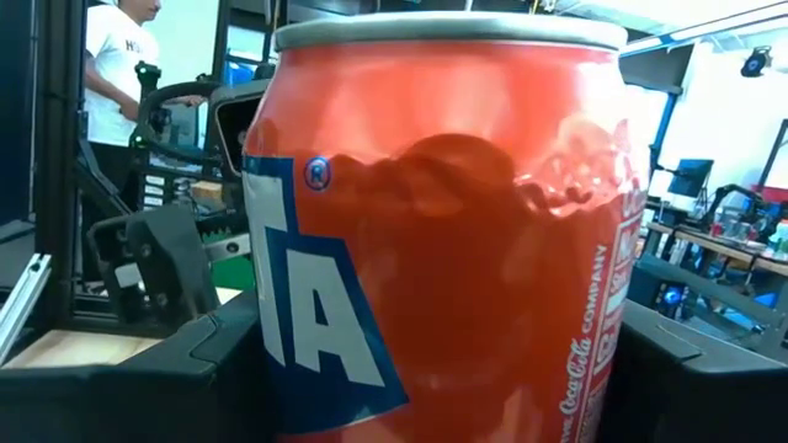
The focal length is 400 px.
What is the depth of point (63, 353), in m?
0.51
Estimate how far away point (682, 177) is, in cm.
357.5
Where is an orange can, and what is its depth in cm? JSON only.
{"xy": [445, 166], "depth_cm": 5.2}
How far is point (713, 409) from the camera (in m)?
0.05
